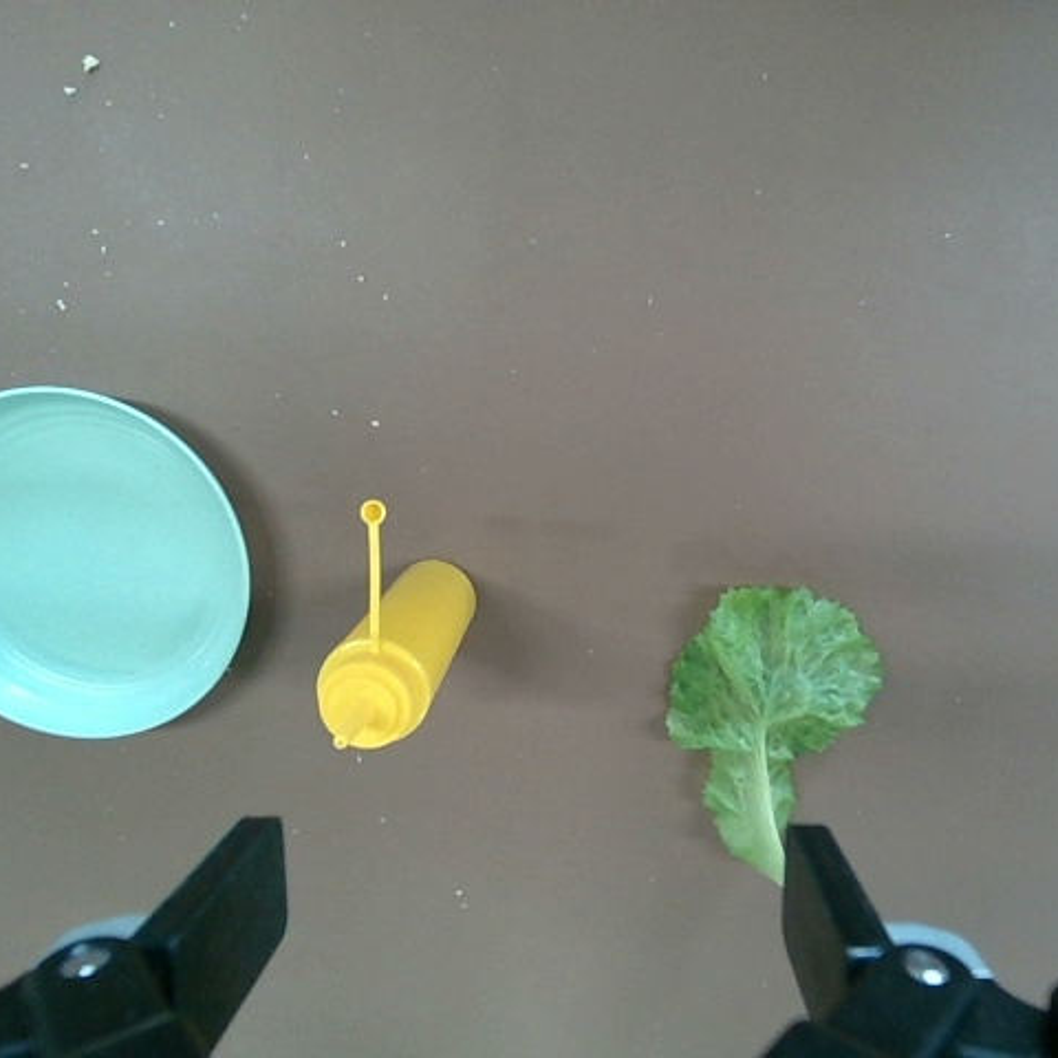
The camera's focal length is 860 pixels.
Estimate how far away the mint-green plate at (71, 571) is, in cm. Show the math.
Physical size ≈ 19.7 cm
Opposite edges: (68, 391), (68, 735)
Apparent size = 735 - 391 = 344 px
Distance = focal length × physical size / apparent size = 860 × 19.7 / 344 = 49.2 cm
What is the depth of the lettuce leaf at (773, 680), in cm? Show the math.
Physical size ≈ 13.7 cm
Opposite edges: (709, 808), (815, 597)
Apparent size = √((815 - 709)² + (808 - 597)²) = 236 px
Distance = focal length × physical size / apparent size = 860 × 13.7 / 236 = 49.9 cm
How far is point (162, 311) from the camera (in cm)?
45.9
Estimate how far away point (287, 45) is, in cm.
43.0
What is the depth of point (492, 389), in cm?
46.6
